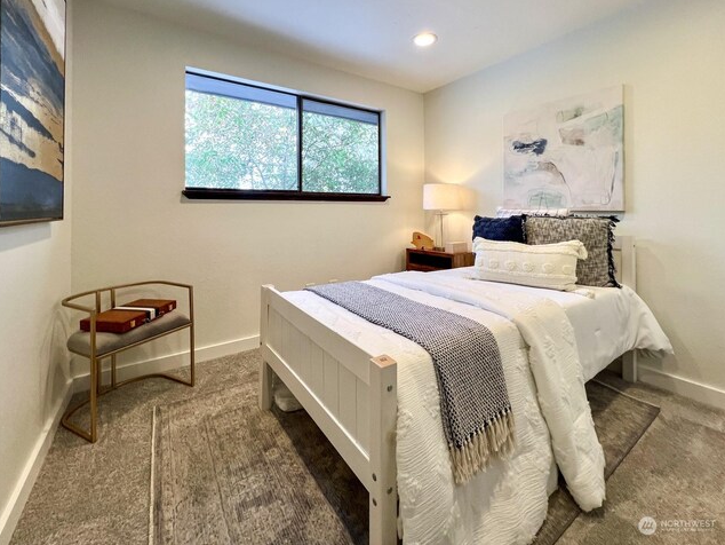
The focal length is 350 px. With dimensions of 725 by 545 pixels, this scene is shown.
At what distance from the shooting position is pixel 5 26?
1.08 meters

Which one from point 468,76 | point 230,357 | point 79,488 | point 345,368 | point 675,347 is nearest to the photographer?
point 345,368

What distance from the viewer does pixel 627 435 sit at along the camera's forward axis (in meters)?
1.69

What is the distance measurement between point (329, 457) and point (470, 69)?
10.5ft

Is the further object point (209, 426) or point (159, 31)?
point (159, 31)

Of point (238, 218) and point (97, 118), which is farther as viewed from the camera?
point (238, 218)

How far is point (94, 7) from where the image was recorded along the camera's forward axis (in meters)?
2.10

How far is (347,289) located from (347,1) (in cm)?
174

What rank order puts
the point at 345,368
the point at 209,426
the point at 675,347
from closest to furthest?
the point at 345,368 < the point at 209,426 < the point at 675,347

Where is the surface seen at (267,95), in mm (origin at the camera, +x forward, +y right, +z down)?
(2834, -773, -1428)

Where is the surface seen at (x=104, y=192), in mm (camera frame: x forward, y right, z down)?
(2180, -1605, -493)

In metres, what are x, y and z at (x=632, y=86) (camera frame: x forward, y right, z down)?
(2.19, 1.69, -1.16)

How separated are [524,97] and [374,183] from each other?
4.78 feet

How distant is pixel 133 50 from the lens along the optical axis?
2227 mm

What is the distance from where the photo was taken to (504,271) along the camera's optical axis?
2.09m

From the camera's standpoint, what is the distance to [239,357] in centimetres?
266

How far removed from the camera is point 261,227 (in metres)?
2.79

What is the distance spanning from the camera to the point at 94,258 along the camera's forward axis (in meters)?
2.17

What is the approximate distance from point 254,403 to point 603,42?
316 centimetres

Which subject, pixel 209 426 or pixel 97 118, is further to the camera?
pixel 97 118

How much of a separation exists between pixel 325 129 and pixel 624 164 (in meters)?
2.28

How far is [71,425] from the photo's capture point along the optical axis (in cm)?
177

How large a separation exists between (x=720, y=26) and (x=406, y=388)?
256 centimetres
